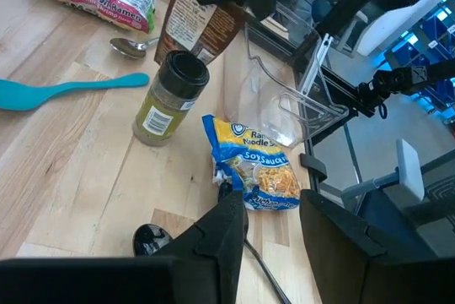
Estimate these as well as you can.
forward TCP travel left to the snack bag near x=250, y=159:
0.213 meters
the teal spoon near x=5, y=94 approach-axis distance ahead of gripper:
0.148 meters
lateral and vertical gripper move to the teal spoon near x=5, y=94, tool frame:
left: 0.230 meters, up: 0.024 meters
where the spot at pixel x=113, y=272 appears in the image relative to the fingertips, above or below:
below
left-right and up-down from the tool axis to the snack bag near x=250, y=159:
left: 0.012 meters, down: 0.063 meters
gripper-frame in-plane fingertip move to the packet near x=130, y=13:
left: 0.173 meters, up: 0.110 meters
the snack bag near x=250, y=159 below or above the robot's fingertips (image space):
above
